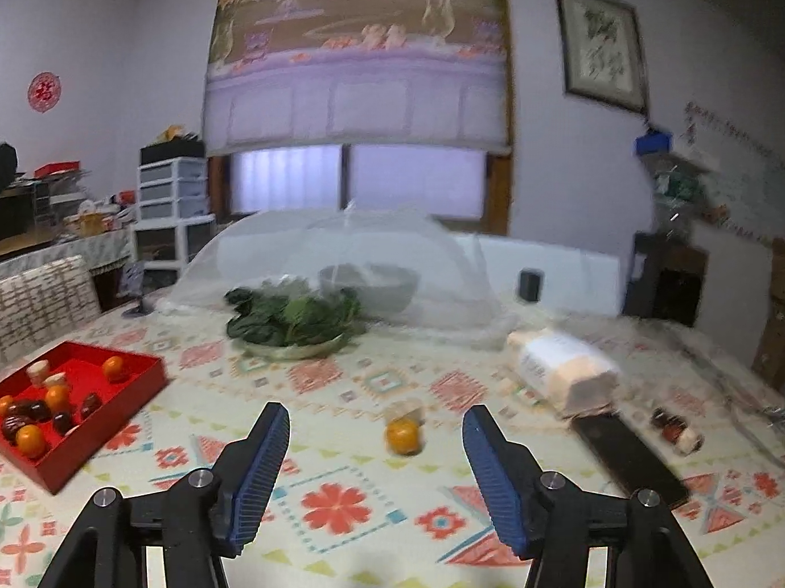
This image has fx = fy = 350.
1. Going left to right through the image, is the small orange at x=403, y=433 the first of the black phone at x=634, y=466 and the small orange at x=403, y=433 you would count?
Yes.
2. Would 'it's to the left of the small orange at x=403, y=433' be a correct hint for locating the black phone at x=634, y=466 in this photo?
No.
